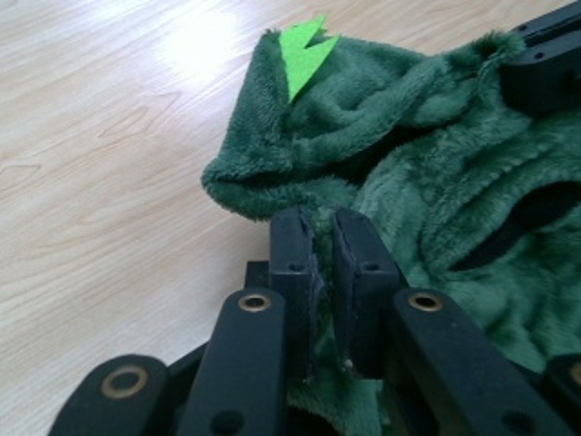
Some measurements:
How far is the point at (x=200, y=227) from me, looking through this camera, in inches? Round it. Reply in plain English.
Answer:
The range from the camera to the point at (x=200, y=227) is 8 inches.
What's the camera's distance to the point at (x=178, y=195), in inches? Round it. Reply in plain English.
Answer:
In this image, the depth of the point at (x=178, y=195) is roughly 9 inches.
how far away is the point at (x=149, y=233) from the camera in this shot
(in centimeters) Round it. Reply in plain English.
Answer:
The z-distance from the camera to the point at (x=149, y=233) is 21 centimeters.
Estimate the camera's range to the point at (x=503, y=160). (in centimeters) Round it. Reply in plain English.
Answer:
The distance from the camera to the point at (x=503, y=160) is 14 centimeters.
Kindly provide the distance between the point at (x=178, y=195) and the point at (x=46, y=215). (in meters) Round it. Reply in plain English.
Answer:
The point at (x=178, y=195) and the point at (x=46, y=215) sit about 0.07 meters from each other.
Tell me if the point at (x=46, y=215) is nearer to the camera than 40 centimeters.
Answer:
yes
